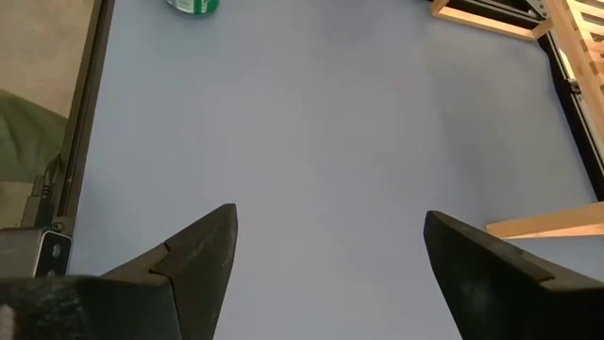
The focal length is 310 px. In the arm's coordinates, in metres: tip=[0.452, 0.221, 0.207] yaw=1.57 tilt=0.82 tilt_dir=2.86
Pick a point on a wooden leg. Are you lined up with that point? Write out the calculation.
Wooden leg: pixel (576, 222)
Where the gripper would land if it went straight down: (254, 275)
Error right in the picture ≈ 0.308 m
Error up in the picture ≈ 0.051 m
Picture right, in the arm's axes = (cos(yaw), sin(yaw)) = (cos(1.57), sin(1.57)) = (0.001, 1.000)
Picture up, in the arm's axes = (-sin(yaw), cos(yaw)) = (-1.000, 0.001)
Move = error right × picture right + error up × picture up = 0.308 × (0.001, 1.000) + 0.051 × (-1.000, 0.001) = (-0.051, 0.308) m
Goal = tip + move = (0.452, 0.221) + (-0.051, 0.308) = (0.401, 0.529) m
Distance to move = √((-0.051)² + 0.308²) = 0.312 m
Lined up (within 0.02 m)? 0.312 ≥ 0.02, so no
